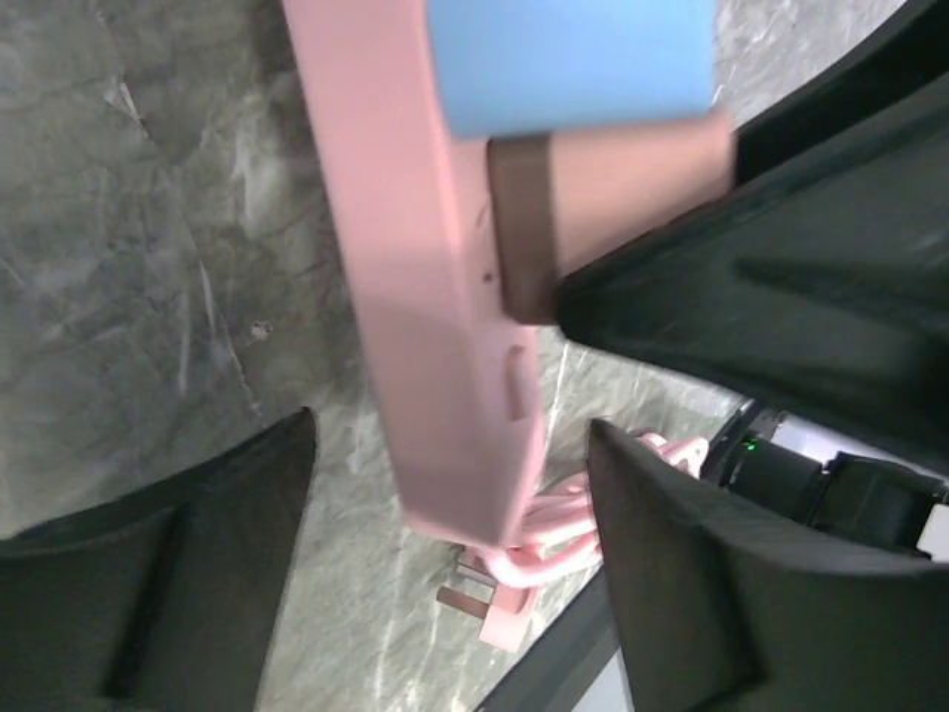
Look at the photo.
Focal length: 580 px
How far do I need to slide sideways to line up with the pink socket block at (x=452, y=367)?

right 2 millimetres

